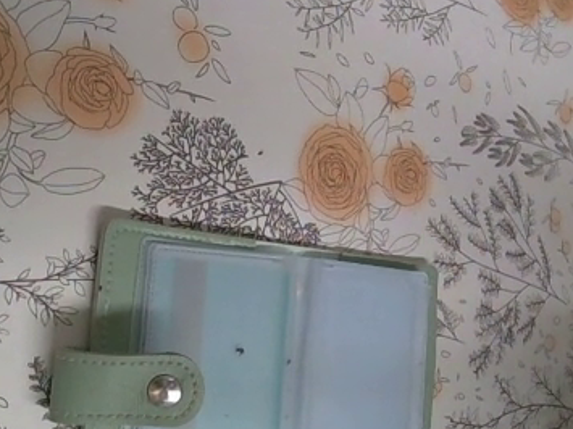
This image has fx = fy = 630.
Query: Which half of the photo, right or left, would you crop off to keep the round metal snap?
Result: right
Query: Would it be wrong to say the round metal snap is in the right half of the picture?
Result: yes
